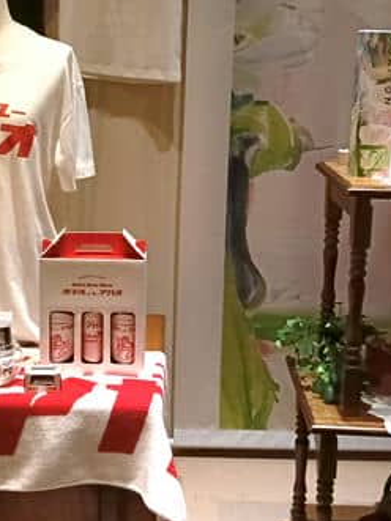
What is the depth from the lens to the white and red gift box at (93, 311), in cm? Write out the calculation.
Edge pixels: (94, 231), (94, 372)
Real size across the line of sight ≈ 27.8 cm
Size in the image = 372 - 231 = 141 px
Focal length ≈ 790 px
Depth = focal length * real size / size in the image = 790 * 27.8 / 141 = 155.8 cm
